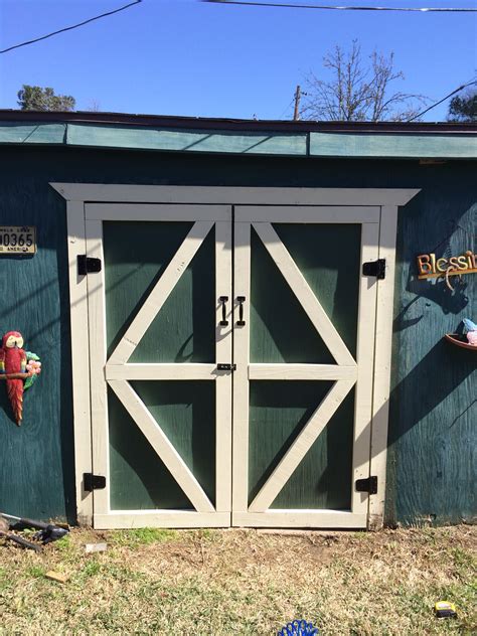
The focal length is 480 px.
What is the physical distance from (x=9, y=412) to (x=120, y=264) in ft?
4.03

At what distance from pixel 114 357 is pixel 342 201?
1.78 meters

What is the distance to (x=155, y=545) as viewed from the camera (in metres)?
3.12

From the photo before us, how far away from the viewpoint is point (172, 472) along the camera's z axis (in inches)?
128

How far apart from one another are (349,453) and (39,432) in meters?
2.09

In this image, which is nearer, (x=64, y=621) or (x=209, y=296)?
(x=64, y=621)

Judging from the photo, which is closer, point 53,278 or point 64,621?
point 64,621

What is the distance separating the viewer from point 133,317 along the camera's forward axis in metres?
3.15

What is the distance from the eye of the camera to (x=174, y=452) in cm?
322

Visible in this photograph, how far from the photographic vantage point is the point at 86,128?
2824 mm

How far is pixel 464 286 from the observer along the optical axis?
125 inches

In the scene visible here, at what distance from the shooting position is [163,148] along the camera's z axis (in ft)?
9.37

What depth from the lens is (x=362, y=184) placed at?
120 inches

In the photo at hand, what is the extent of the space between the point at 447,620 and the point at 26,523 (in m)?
2.58

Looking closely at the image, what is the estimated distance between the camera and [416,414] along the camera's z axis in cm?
325

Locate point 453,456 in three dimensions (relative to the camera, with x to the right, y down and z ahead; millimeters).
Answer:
(1473, 949, 3287)

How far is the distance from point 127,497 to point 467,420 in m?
2.38

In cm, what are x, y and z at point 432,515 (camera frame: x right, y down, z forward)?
(134, 137, 332)

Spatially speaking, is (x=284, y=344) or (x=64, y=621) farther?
(x=284, y=344)

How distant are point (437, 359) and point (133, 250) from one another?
2144mm

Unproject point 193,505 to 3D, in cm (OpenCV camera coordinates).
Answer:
(-31, 129, 328)
